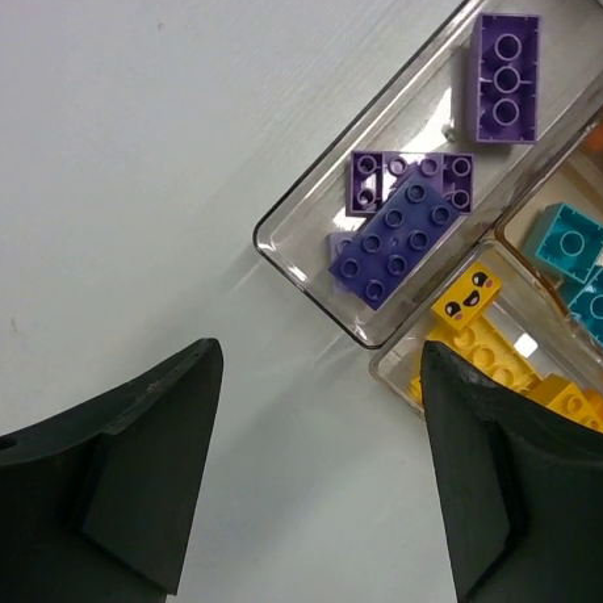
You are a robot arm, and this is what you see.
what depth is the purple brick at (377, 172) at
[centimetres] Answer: 26.3 cm.
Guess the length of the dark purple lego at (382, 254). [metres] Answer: 0.063 m.
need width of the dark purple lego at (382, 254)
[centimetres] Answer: 3.1 cm.
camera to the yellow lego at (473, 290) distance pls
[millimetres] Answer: 241 mm.
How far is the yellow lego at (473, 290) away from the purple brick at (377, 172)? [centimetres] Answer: 7.8 cm.
